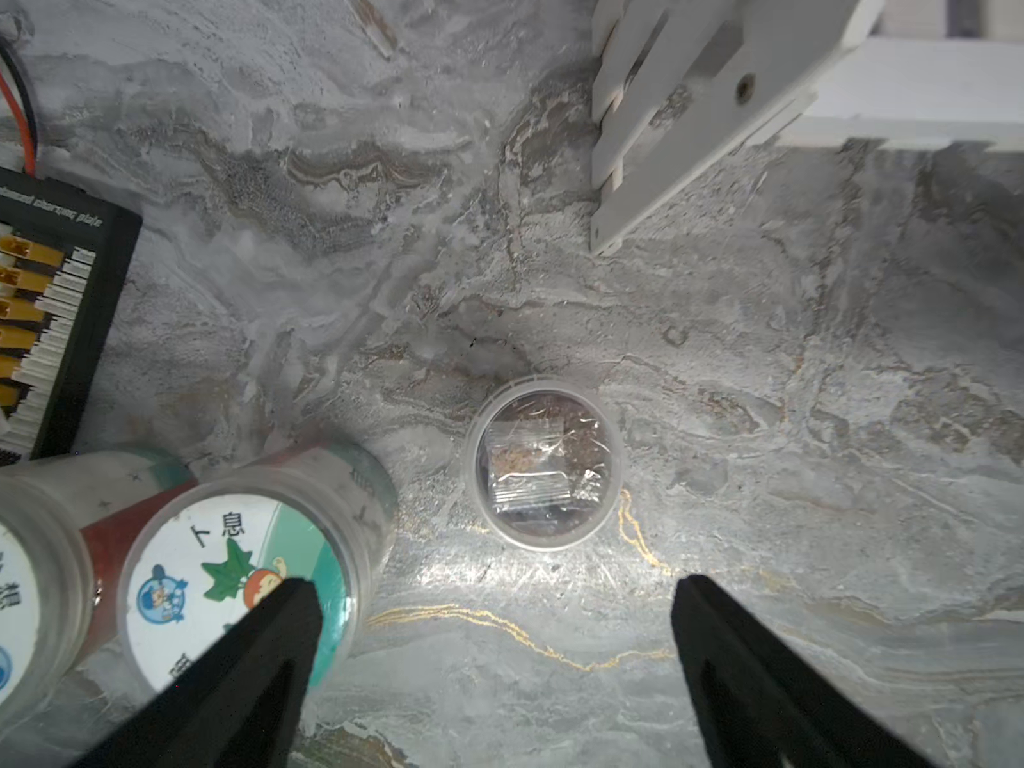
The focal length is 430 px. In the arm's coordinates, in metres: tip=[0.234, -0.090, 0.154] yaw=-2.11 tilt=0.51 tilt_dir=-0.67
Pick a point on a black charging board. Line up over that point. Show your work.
Black charging board: at (19, 318)
Going straight down, the gripper lands at: (482, 495)
Error right in the image ≈ -0.225 m
Error up in the image ≈ 0.074 m
Image right, in the arm's axes = (cos(yaw), sin(yaw)) = (cos(-2.11), sin(-2.11)) = (-0.513, -0.858)
Image up, in the arm's axes = (-sin(yaw), cos(yaw)) = (0.858, -0.513)
Move = error right × image right + error up × image up = -0.225 × (-0.513, -0.858) + 0.074 × (0.858, -0.513) = (0.179, 0.155) m
New position = tip + move = (0.234, -0.090) + (0.179, 0.155) = (0.413, 0.065) m
Distance to move = √(0.179² + 0.155²) = 0.237 m
Already lined up (within 0.02 m)? 0.237 ≥ 0.02, so no
